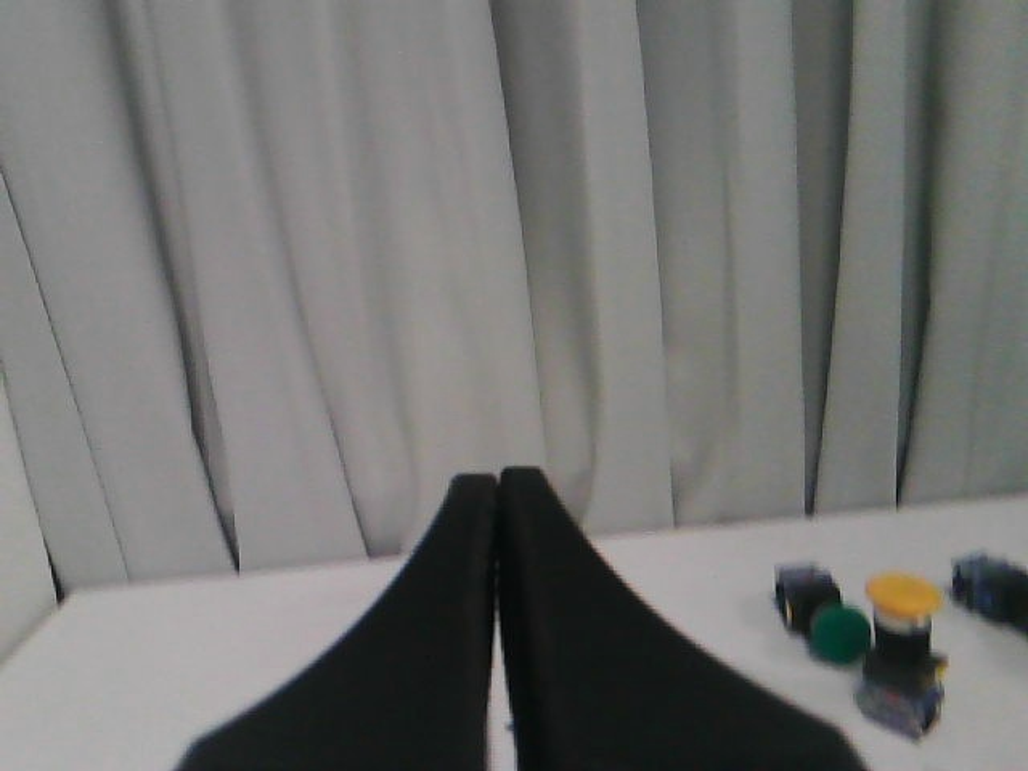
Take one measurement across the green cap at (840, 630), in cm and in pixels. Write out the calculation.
True size ≈ 3.7 cm
Opposite edges: (832, 664), (847, 605)
Size in the image = √((847 − 832)² + (664 − 605)²) = 61 px
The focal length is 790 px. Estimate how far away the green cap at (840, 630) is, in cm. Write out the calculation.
Distance = focal length × true size ÷ size in the image = 790 × 3.7 ÷ 61 = 47.9 cm
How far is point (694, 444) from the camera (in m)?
0.690
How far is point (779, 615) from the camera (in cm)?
55.6
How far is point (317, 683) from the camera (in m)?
0.068
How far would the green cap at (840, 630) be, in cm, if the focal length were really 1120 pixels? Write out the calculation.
Distance = focal length × true size ÷ size in the image = 1120 × 3.7 ÷ 61 = 67.9 cm
